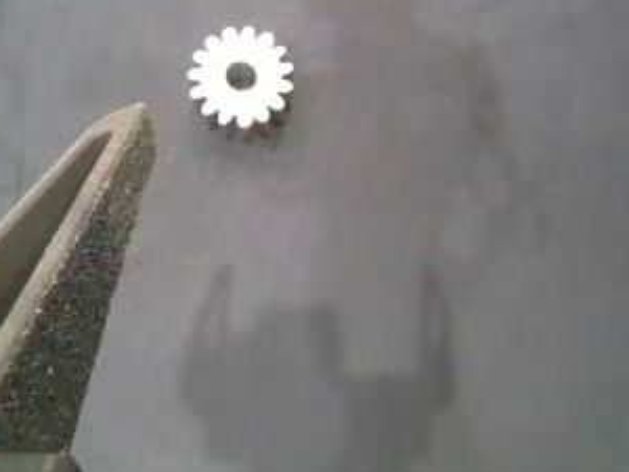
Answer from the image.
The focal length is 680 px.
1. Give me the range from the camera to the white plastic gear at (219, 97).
0.332 m.
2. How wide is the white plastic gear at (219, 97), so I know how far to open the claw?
0.049 m.
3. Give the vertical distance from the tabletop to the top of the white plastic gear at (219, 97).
0.033 m.
